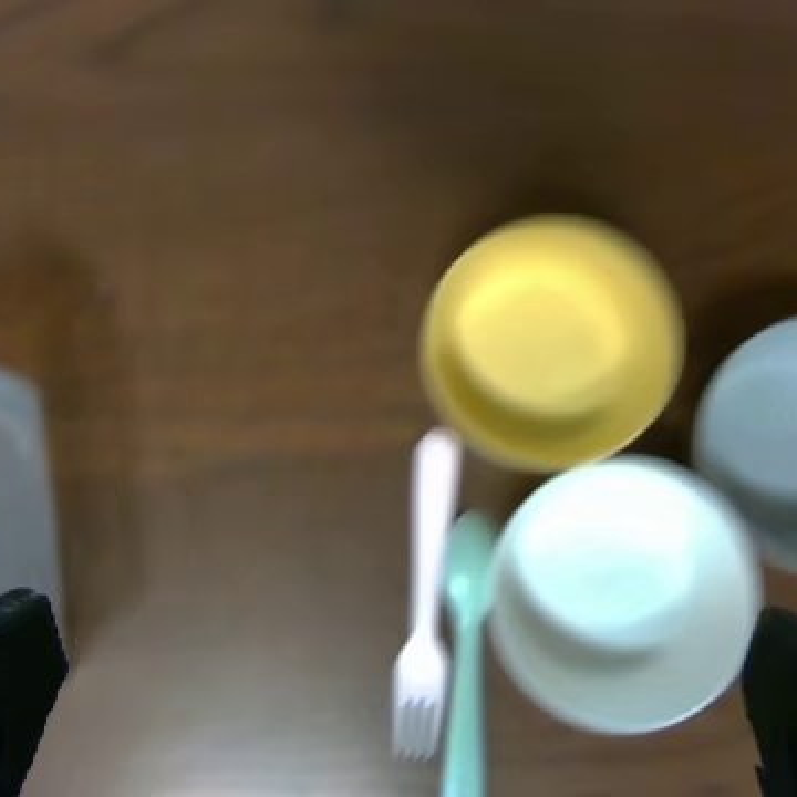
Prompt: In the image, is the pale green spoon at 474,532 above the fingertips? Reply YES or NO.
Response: YES.

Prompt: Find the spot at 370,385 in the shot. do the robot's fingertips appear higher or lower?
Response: Lower.

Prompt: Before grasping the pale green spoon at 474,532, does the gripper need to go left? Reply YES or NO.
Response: NO.

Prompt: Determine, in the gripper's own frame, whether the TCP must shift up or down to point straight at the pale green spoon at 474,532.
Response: Down.

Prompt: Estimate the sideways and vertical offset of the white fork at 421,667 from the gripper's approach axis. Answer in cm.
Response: Right by 1.4 cm, down by 20.2 cm.

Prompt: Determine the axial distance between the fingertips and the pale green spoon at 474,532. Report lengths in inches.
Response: Approx. 9.4 in.

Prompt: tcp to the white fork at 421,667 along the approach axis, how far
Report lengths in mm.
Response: Approx. 199 mm.

